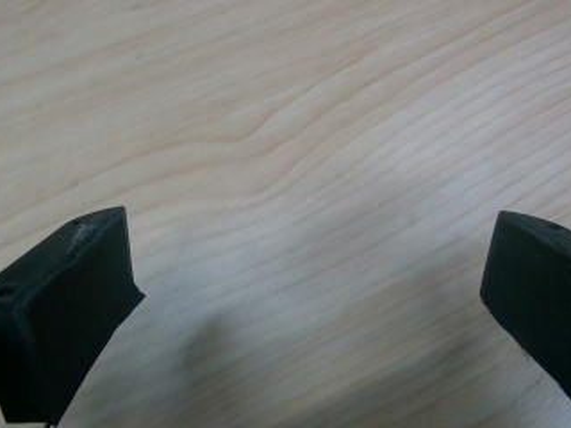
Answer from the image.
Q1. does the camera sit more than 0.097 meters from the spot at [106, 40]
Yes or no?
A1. yes

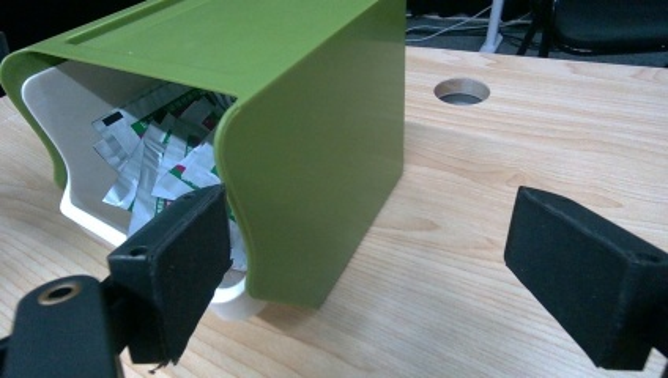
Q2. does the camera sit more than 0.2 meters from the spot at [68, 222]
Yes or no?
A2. yes

